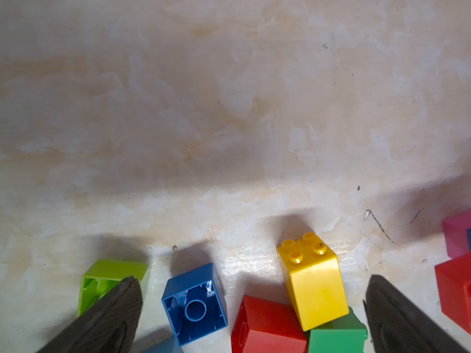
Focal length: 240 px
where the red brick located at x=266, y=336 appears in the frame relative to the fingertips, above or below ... Below.
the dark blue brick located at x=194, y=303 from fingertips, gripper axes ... 3.4 centimetres left, then 5.5 centimetres down, then 3.2 centimetres forward.
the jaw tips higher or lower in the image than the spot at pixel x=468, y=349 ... Higher.
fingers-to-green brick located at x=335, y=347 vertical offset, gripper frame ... 8.1 centimetres down.
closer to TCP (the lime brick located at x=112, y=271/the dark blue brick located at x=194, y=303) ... The dark blue brick.
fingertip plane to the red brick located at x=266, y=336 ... 2.0 centimetres.
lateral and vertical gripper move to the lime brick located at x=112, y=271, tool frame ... 8.1 centimetres left, then 3.2 centimetres down.
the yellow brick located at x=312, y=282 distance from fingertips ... 6.6 centimetres.
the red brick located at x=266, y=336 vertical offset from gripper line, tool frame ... 6.7 centimetres down.
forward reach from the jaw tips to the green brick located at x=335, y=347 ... 2.1 centimetres.
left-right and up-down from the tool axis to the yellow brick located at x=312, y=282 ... 3.8 centimetres right, then 4.1 centimetres down.
